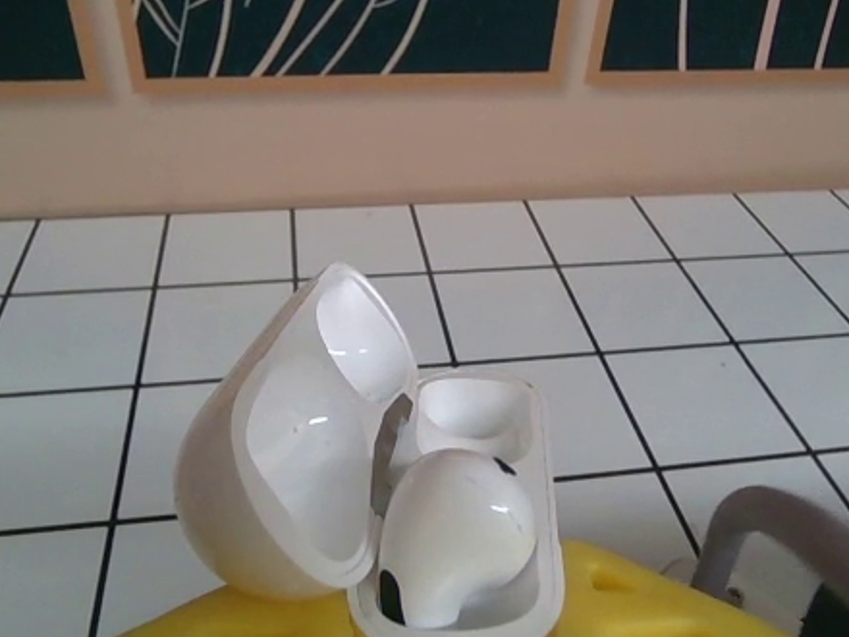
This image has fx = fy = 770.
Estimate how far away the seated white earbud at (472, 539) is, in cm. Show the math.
Physical size ≈ 1.5 cm
Endpoints: (381, 539), (535, 539)
Size in the image = 535 - 381 = 154 px
Depth = focal length · physical size / size in the image = 770 · 1.5 / 154 = 7.5 cm
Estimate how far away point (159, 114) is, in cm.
57.4
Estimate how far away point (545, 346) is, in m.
0.519
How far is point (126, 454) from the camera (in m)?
0.426
